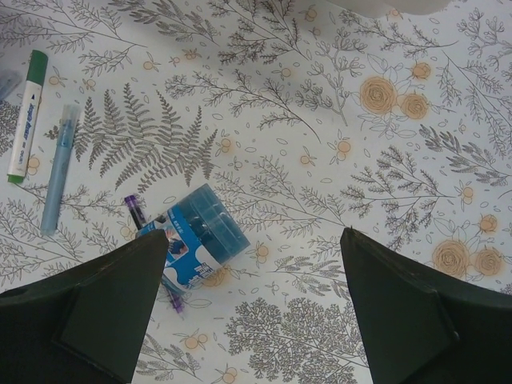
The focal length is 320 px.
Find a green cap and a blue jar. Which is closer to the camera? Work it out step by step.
Green cap: at (36, 74), depth ≈ 28.9 cm
Blue jar: at (203, 234), depth ≈ 23.3 cm
Comparison: 23.3 < 28.9
Closer: blue jar
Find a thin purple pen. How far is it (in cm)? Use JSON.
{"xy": [130, 200], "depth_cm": 28.5}
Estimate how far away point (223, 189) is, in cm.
30.0
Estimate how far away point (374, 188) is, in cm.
31.3
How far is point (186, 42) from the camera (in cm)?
30.6
